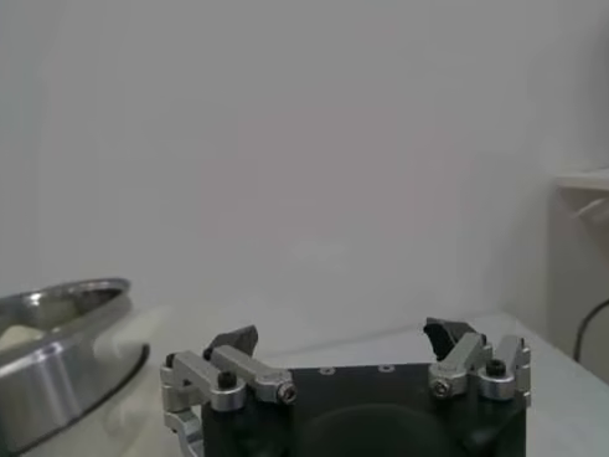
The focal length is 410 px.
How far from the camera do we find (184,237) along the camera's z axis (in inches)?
26.52

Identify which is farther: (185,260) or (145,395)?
(185,260)

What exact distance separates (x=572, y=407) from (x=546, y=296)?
0.315 m

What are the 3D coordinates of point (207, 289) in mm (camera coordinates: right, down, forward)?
(-159, 102, 687)

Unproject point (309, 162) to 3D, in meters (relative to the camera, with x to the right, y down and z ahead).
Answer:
(0.008, -0.105, 0.656)

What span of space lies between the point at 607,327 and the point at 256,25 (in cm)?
73.3

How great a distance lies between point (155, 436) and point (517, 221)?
0.608 m

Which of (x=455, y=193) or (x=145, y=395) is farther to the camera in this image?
(x=455, y=193)

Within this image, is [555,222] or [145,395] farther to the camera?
[555,222]

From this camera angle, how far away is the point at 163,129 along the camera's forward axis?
640mm

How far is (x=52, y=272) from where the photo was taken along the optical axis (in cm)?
67.5

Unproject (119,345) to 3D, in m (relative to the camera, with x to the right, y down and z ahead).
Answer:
(-0.157, 0.100, 0.355)

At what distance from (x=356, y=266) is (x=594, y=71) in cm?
48.9

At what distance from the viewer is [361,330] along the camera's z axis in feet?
2.300

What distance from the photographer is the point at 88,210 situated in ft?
2.162

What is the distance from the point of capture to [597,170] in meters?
0.633

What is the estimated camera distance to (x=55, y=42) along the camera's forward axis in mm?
611

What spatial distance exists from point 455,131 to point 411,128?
0.072 m

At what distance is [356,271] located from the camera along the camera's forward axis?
68.3 cm

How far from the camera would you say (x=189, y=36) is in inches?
24.26

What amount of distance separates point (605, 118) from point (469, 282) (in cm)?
34.3
